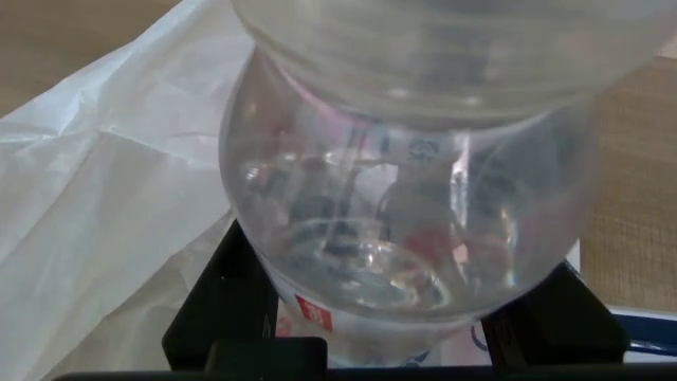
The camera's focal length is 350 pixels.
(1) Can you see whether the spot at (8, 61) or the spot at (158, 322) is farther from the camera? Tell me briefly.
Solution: The more distant is the spot at (8, 61).
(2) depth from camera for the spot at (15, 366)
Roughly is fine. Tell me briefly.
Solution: 6 in, roughly.
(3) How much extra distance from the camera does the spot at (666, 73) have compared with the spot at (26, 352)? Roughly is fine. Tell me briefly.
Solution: The gap is 4 in.
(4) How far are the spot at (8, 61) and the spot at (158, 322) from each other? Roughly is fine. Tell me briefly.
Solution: Roughly 13 in.
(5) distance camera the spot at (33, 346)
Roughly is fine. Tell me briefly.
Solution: Its depth is about 6 in.
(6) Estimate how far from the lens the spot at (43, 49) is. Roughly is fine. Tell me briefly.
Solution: Roughly 13 in.
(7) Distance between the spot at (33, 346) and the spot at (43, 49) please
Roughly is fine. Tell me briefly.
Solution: About 13 in apart.
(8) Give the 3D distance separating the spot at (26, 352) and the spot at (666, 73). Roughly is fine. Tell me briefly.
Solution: It's about 17 in.
